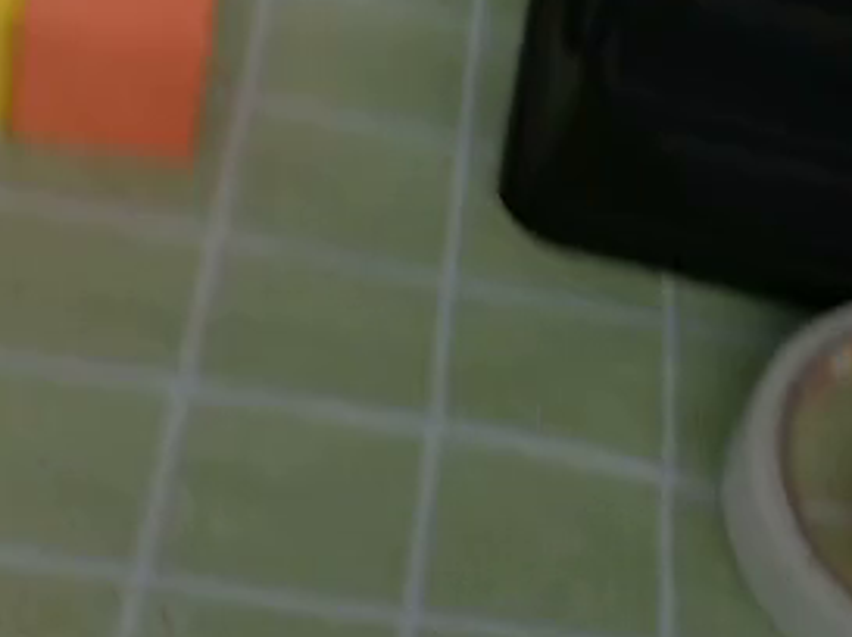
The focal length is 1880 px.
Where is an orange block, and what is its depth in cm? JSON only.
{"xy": [113, 54], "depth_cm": 36.9}
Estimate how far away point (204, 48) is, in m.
0.371
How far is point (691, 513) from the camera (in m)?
0.374
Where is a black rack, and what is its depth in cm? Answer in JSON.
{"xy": [828, 64], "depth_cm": 43.6}
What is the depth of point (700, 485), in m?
0.379
